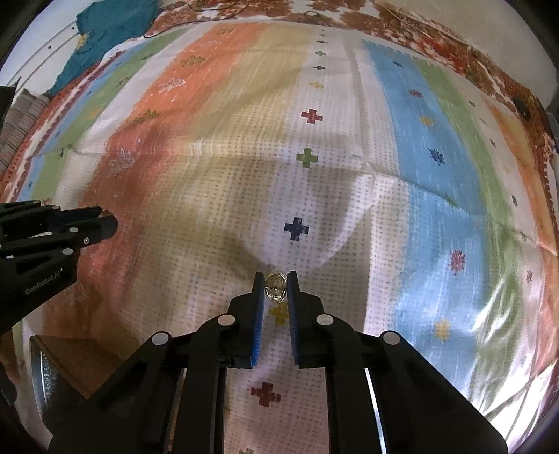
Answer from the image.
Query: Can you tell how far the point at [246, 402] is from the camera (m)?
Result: 0.106 meters
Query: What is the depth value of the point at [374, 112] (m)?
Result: 0.188 meters
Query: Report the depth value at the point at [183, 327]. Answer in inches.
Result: 4.9 inches
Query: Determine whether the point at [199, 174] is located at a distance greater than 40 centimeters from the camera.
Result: No
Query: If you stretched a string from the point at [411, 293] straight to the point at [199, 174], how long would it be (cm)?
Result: 18.7 centimeters
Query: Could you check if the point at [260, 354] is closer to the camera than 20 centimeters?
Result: Yes
